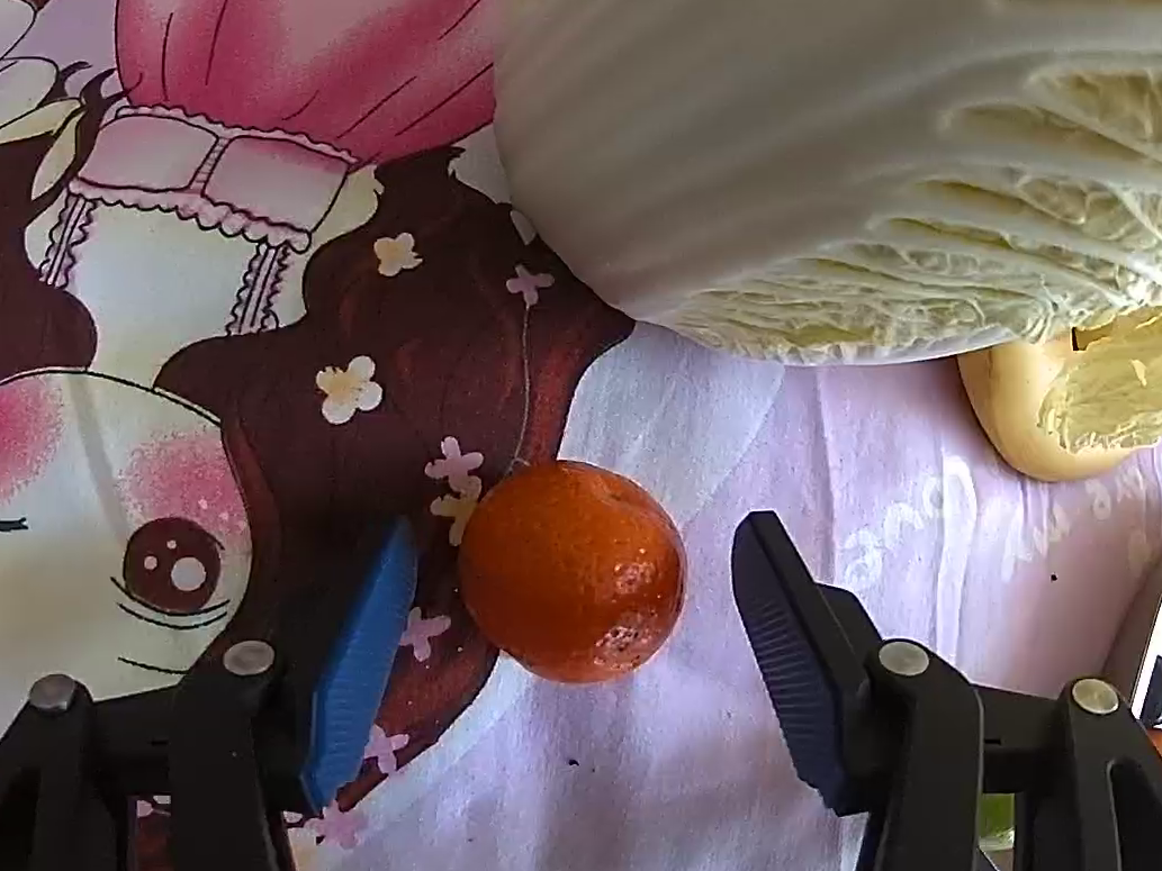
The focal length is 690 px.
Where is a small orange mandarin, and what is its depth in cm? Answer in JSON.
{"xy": [568, 553], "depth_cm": 10.6}
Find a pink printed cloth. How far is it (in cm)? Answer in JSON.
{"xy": [106, 260], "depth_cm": 11.8}
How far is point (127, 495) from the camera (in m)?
0.110
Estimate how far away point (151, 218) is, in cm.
12.4
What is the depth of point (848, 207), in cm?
7.8
